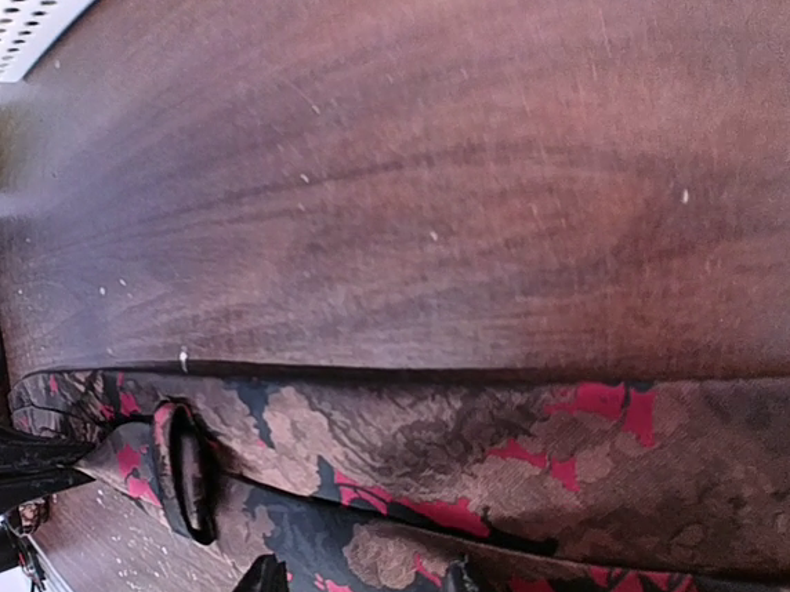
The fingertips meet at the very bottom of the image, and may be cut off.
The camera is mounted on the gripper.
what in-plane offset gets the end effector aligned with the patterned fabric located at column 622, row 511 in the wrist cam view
4.5 centimeters to the right and 2.9 centimeters up should do it.
